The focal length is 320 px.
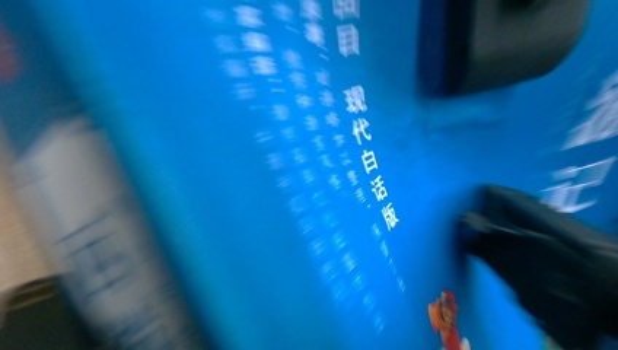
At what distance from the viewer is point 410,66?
0.07m

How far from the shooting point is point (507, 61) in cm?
6.0

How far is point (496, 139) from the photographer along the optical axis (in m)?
0.08
